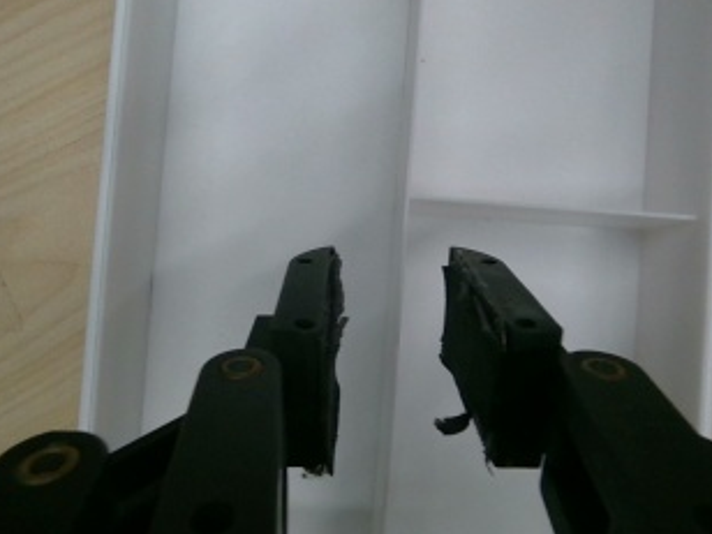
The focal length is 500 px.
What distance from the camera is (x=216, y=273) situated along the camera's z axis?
15.5 centimetres

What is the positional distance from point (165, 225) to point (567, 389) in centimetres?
12.7

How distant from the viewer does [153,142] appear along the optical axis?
6.02 inches

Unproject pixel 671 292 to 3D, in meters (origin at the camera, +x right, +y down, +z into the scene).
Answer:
(0.089, 0.007, 0.142)

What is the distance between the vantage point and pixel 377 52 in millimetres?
156

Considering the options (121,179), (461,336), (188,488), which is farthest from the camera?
(121,179)

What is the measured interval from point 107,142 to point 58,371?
0.075 m

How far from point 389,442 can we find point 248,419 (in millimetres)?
92

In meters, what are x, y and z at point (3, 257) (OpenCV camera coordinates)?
(-0.111, -0.003, 0.155)

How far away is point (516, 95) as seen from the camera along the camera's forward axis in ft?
0.510

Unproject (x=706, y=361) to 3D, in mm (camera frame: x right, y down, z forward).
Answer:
(91, 25, 131)

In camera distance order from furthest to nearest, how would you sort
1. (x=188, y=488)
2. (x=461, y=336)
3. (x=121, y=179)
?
(x=121, y=179) → (x=461, y=336) → (x=188, y=488)

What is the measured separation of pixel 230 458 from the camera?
0.055 m

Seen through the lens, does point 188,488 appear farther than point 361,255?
No

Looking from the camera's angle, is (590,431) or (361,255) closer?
(590,431)

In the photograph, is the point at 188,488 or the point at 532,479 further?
the point at 532,479

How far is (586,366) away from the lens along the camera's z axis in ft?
0.237

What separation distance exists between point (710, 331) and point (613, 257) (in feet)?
0.108

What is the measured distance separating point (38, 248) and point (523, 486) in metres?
0.168

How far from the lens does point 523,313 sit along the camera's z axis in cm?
8.0

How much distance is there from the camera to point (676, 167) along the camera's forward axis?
0.478 feet

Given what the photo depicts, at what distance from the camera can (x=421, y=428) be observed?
154mm
